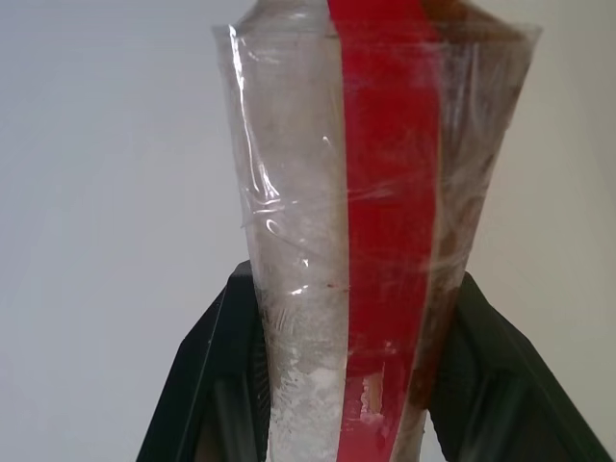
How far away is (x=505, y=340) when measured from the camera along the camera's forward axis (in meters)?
0.063

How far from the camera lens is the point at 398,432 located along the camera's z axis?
0.248 feet

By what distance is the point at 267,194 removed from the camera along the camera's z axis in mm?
65

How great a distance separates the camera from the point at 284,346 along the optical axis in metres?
0.072

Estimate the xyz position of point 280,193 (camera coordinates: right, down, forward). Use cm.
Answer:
(-0.4, -0.7, 6.4)

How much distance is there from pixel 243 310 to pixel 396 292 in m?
0.027

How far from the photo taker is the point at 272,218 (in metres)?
0.065

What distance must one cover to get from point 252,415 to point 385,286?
3.5 cm

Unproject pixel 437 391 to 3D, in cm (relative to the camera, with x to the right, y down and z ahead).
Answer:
(2.5, 3.1, 7.3)

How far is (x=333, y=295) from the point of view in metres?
0.064

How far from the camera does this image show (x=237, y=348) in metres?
0.062

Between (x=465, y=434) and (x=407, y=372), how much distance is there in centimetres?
1.4

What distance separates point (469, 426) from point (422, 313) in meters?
0.021

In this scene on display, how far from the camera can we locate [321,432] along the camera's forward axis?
0.255 feet

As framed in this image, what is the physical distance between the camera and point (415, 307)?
0.064 meters

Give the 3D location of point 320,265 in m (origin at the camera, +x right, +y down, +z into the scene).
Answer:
(0.002, 0.005, 0.064)
